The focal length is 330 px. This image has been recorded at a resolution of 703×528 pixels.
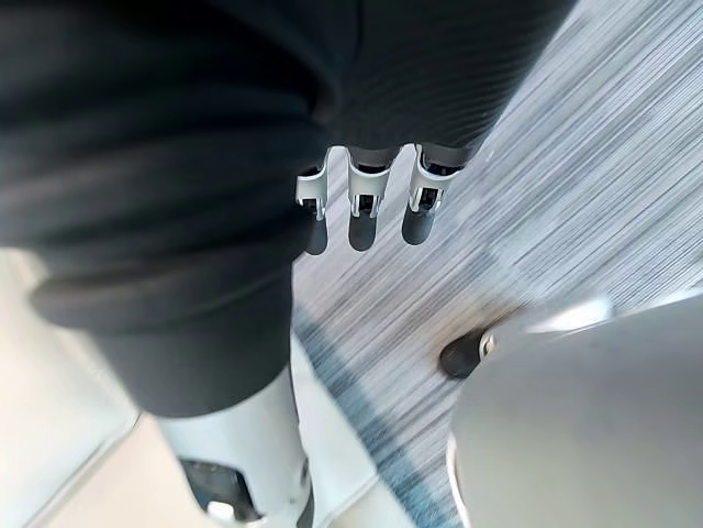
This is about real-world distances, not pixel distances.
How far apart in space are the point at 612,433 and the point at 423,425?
1.535 feet

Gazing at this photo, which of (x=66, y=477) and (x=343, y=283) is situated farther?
(x=343, y=283)

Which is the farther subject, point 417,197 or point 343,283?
point 343,283

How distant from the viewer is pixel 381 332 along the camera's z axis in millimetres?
621

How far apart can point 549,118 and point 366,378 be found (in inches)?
21.49

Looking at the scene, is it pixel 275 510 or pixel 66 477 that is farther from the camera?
pixel 66 477

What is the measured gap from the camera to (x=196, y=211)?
0.166 feet

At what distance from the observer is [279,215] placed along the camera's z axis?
0.197 feet

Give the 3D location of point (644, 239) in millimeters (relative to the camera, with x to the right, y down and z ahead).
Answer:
(442, -55, 486)

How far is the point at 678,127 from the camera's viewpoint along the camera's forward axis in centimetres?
48.1

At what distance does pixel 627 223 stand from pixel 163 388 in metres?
0.640

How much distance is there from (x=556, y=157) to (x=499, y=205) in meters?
0.111

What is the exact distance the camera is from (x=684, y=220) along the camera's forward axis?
0.471m

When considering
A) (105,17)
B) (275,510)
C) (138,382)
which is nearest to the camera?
(105,17)

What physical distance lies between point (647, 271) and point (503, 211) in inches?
8.42

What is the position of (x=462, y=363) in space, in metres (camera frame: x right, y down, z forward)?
(0.201, 0.145, 0.559)

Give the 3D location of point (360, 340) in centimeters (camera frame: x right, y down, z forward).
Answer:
(3.4, 12.1, 63.6)

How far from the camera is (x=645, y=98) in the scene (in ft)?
1.638

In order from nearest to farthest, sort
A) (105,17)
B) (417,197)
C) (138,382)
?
(105,17), (138,382), (417,197)

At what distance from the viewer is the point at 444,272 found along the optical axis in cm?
58.2

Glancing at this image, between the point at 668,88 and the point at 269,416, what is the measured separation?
72.6 centimetres

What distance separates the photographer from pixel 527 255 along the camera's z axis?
1.761 feet

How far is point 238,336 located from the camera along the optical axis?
6.2cm
